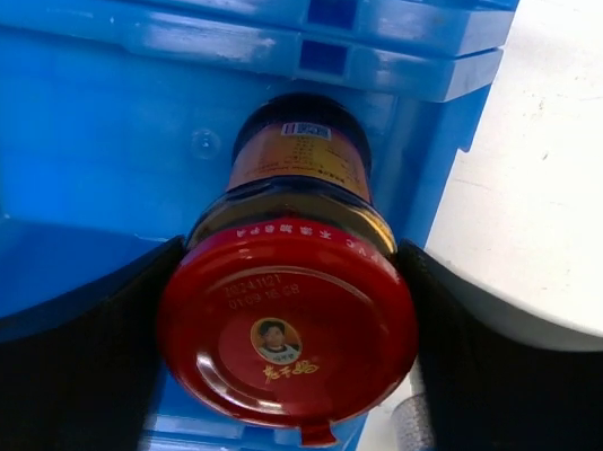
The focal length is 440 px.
Prompt: How far do I need to slide sideways to line up with the blue bin at (55, 142)?
Response: The arm's lateral step to align the jaws with the blue bin at (55, 142) is 12.8 cm left.

Prompt: For this image, determine the depth of the red-capped jar at (286, 321).
Response: From where the picture was taken, the red-capped jar at (286, 321) is about 10.3 cm away.

Prompt: how far ahead of the gripper tips is the blue bin at (55, 142) along its axis
Response: The forward distance from the fingertips along the gripper's pointing direction to the blue bin at (55, 142) is 8.6 cm.

